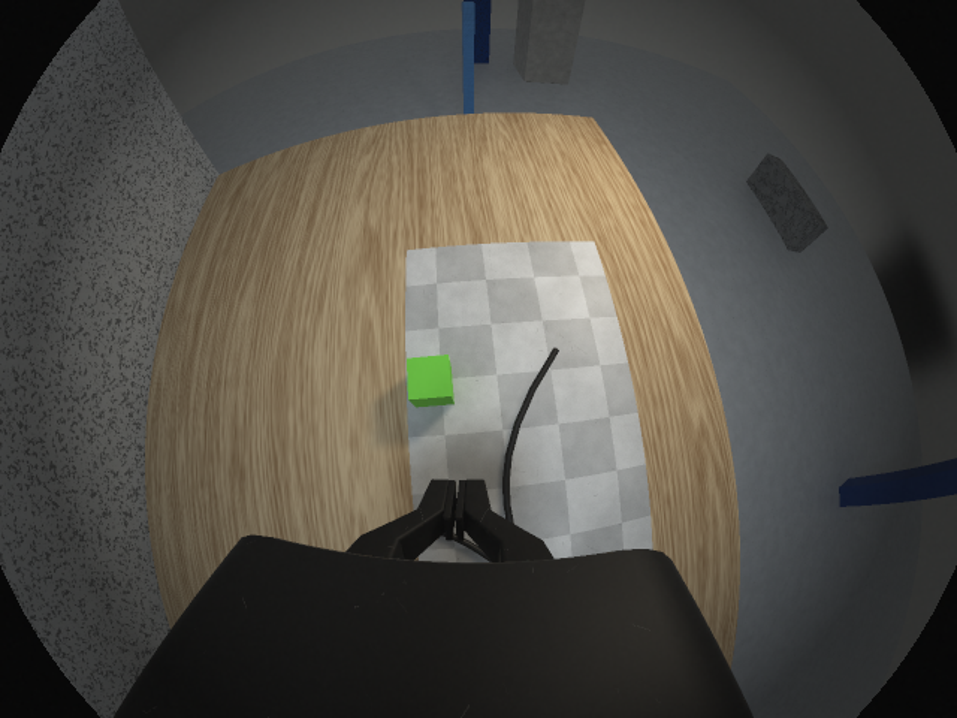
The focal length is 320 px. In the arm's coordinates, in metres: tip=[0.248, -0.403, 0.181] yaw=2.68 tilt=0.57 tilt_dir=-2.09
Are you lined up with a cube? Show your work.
Cube: at (429, 380)
Spot straight below the gripper: (468, 473)
Error right in the image ≈ -0.033 m
Error up in the image ≈ 0.081 m
Image right, in the arm's axes = (cos(yaw), sin(yaw)) = (cos(2.68), sin(2.68)) = (-0.895, 0.445)
Image up, in the arm's axes = (-sin(yaw), cos(yaw)) = (-0.445, -0.895)
Move = error right × image right + error up × image up = -0.033 × (-0.895, 0.445) + 0.081 × (-0.445, -0.895) = (-0.007, -0.087) m
New position = tip + move = (0.248, -0.403) + (-0.007, -0.087) = (0.241, -0.490) m
Distance to move = √((-0.007)² + (-0.087)²) = 0.087 m
Lined up (within 0.02 m)? 0.087 ≥ 0.02, so no
